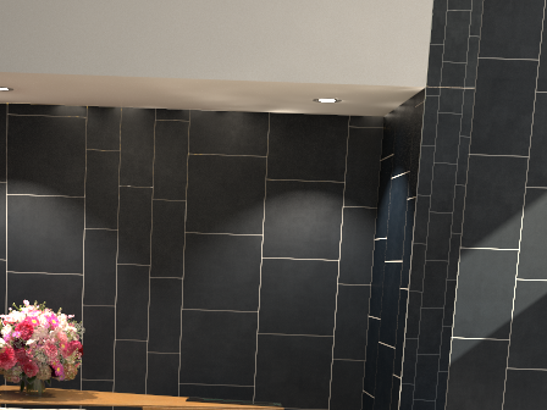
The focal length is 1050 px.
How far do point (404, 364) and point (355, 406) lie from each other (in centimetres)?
137

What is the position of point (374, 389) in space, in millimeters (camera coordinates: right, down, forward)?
(739, 1311, 7654)

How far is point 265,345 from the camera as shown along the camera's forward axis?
804 cm

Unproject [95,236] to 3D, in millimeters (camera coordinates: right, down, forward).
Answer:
(-1316, 215, 7967)

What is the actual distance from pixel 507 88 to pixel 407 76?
0.61m

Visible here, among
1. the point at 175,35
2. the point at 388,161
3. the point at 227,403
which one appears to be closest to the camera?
the point at 175,35

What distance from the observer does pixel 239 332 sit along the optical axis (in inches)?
316

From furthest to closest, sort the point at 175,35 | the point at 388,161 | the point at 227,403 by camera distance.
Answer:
the point at 388,161 → the point at 227,403 → the point at 175,35

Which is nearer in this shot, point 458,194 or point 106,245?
point 458,194

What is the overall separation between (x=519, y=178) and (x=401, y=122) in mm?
984

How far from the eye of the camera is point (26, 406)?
7.85 metres

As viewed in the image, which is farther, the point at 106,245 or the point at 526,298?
the point at 106,245

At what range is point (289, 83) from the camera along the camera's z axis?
6897 mm

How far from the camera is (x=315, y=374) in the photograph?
26.5 ft

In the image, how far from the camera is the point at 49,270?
792 centimetres

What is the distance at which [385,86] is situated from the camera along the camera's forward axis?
6915 millimetres

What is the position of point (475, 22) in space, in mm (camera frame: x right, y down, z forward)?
(1183, -1030, 6967)

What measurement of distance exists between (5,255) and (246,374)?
6.62ft

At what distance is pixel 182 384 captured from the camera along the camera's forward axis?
797 centimetres

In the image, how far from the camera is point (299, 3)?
688 cm

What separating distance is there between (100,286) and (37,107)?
135 centimetres

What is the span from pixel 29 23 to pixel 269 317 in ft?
8.99
